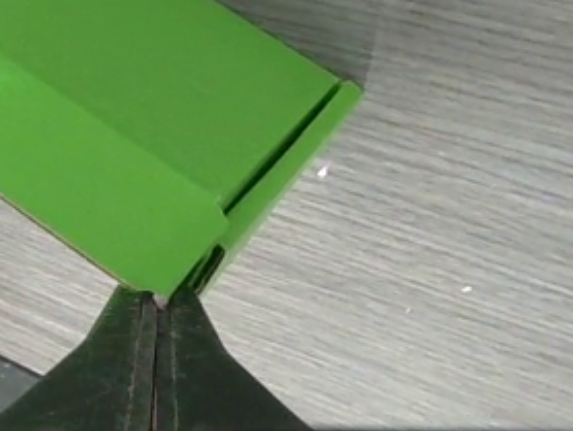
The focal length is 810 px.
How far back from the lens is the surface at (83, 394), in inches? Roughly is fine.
Roughly 3in from the viewpoint.
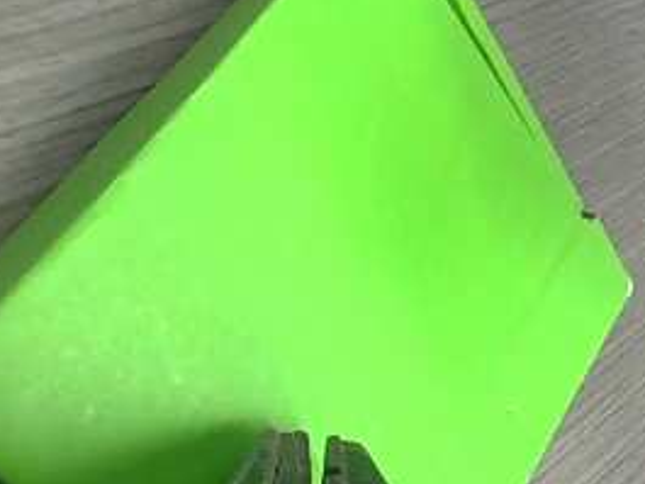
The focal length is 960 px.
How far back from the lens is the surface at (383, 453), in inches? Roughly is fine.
Roughly 7in from the viewpoint.
